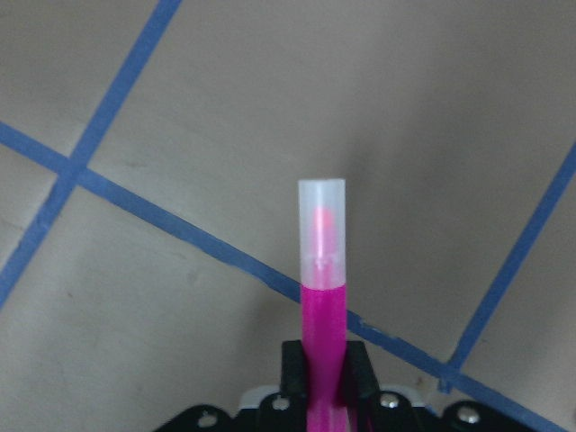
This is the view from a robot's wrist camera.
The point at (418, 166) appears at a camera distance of twenty-three centimetres.
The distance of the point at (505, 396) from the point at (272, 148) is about twenty centimetres.
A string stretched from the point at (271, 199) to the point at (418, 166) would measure eight centimetres.
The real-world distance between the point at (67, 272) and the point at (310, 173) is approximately fourteen centimetres.
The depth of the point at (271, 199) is twenty-two centimetres.
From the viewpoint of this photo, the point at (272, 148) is twenty-two centimetres away.
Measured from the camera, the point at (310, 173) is twenty-two centimetres away.
